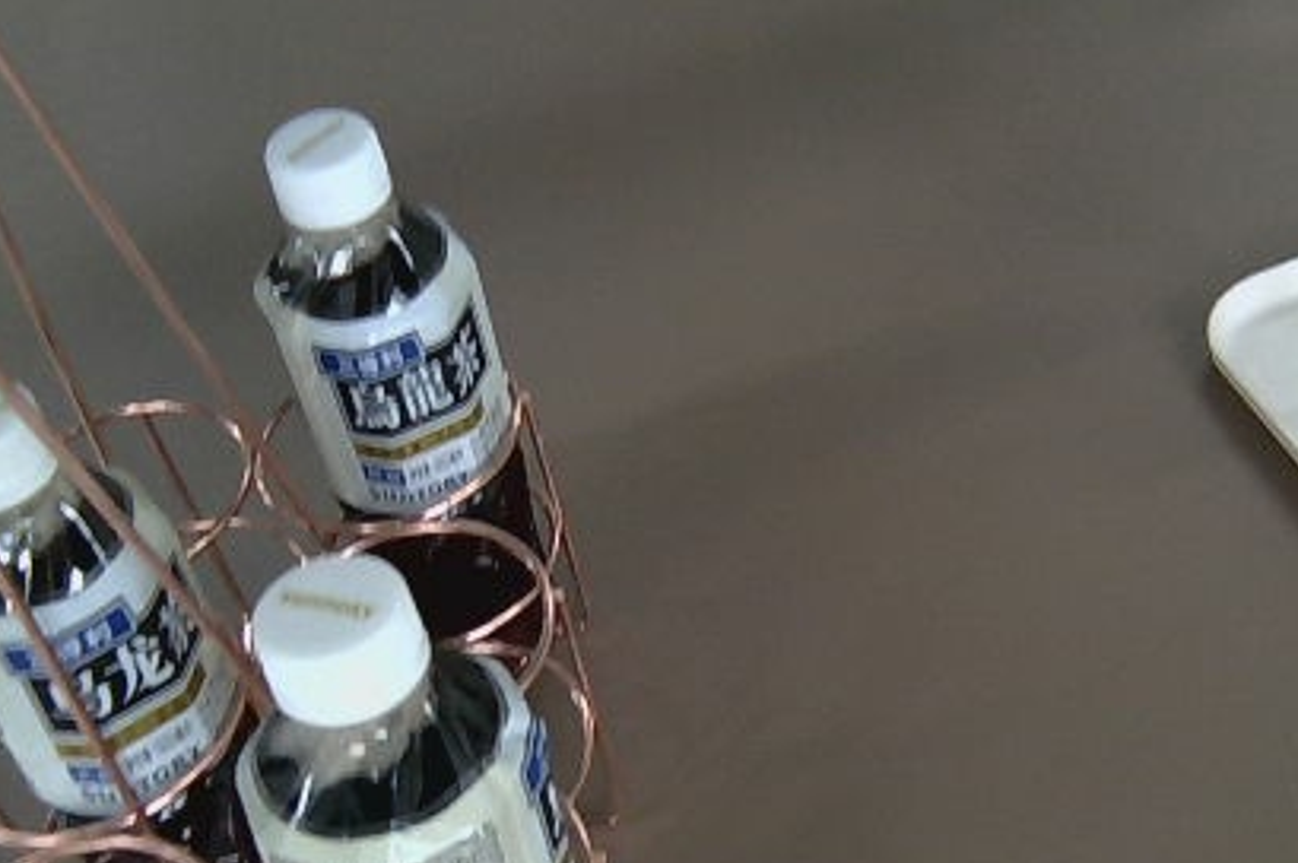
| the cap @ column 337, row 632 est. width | 0.031 meters |
